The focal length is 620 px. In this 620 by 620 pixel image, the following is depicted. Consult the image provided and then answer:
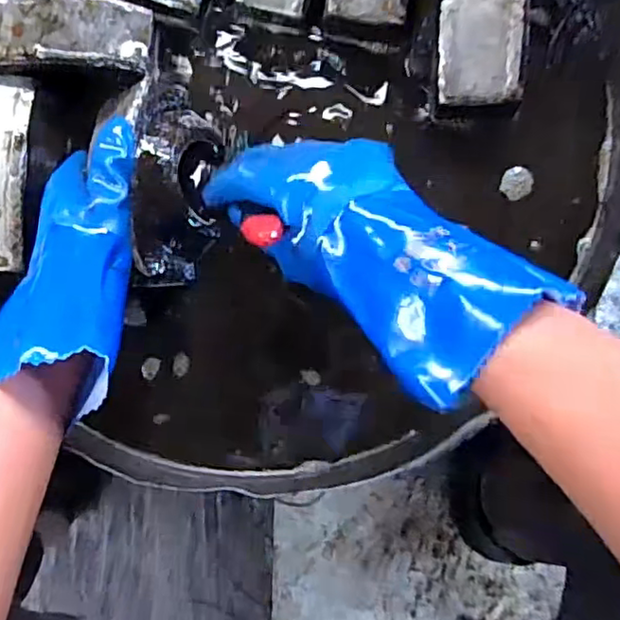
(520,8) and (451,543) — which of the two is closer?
(520,8)

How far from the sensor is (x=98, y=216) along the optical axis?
40.9 centimetres

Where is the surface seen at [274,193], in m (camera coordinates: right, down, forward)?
(-0.023, -0.073, 0.383)

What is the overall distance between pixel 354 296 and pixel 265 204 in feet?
0.263

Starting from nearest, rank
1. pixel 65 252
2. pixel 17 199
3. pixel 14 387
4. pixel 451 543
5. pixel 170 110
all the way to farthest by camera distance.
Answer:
pixel 14 387 < pixel 65 252 < pixel 17 199 < pixel 170 110 < pixel 451 543

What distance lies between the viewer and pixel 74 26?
446mm

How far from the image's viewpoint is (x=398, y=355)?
34.8cm

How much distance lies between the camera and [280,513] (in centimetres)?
80.7

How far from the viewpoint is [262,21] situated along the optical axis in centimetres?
50.1

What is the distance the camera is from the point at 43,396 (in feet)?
1.181

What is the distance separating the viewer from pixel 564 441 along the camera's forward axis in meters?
0.308

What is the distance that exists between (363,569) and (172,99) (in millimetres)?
606

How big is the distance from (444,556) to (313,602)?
6.61 inches

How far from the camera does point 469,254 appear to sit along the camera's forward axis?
340 mm

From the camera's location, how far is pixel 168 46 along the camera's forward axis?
496mm

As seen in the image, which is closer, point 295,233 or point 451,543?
point 295,233

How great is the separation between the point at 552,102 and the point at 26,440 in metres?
0.452

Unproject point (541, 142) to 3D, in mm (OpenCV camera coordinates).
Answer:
(176, -132, 506)

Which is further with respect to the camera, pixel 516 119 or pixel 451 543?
pixel 451 543

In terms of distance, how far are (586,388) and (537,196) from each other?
243 mm

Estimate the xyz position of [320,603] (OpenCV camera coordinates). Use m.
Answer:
(0.006, 0.352, 0.806)

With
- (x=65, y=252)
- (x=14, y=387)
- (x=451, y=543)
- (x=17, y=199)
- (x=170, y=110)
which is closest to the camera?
(x=14, y=387)

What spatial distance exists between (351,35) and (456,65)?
0.325 feet
